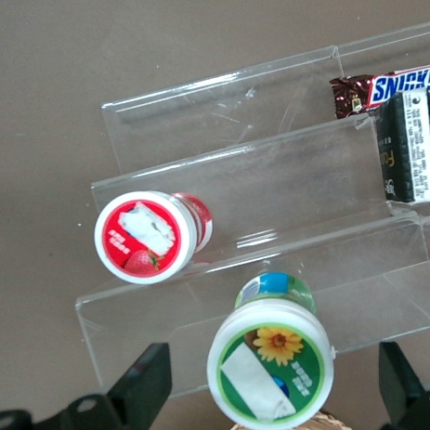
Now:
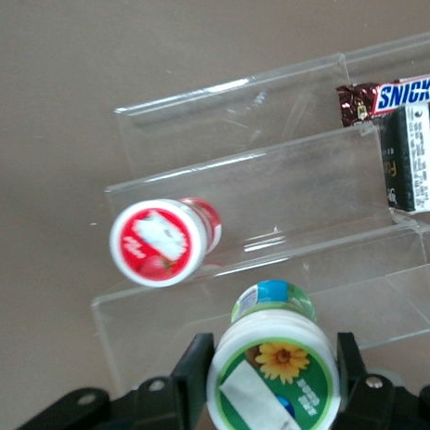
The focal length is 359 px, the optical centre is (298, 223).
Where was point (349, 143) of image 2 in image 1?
[344, 135]
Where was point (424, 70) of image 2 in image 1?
[419, 62]
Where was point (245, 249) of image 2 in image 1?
[238, 246]
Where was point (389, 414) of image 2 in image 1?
on the gripper
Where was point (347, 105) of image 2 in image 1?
[341, 98]
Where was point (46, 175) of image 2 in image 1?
[30, 173]
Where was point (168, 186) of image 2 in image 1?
[156, 181]
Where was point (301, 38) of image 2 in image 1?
[293, 31]
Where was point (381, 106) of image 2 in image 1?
[376, 98]
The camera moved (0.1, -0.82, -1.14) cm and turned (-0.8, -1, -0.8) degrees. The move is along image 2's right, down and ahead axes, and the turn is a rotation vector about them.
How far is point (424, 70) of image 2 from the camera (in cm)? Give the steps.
Match in image 1: (419, 62)
Lens distortion: small
With the camera's turn undone = (419, 62) rotated by (0.8, 1, 0.8) degrees = (429, 57)
Disparity in y = 57 − 70 = -13 px
Pixels from centre = 57 − 223 = -166 px
Depth = (focal length × move down − pixels from centre × move ahead) / disparity = (359 × (-0.82) − (-166) × (-1.14)) / (-13) = (-294.38 − 189.24) / (-13) = -483.62 / (-13) = 37.2 cm
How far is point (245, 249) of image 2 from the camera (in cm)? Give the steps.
Match in image 1: (238, 246)
Lens distortion: small
With the camera's turn undone = (238, 246) rotated by (0.8, 1, 0.8) degrees = (244, 240)
Disparity in y = 240 − 249 = -9 px, too small to triangulate
Depth ≈ 38.5 cm
